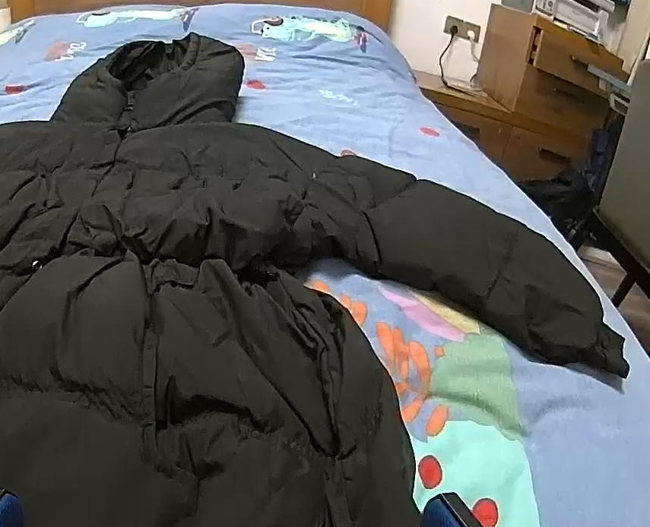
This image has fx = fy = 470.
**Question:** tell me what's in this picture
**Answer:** a black puffer jacket is spread out on a bed with a blue cartoon-print cover, with wooden drawers, a wall outlet and part of a chair off to the right.

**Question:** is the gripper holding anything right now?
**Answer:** no, its jaws are apart at the bottom edges and don't seem to be gripping anything.

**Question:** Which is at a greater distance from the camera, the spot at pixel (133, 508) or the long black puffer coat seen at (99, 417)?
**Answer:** long black puffer coat seen at (99, 417)

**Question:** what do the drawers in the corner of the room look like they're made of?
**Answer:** they look like they're made of brown wood.

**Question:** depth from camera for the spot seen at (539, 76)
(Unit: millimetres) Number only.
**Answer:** 1590

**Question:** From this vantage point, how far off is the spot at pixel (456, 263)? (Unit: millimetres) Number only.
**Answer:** 393

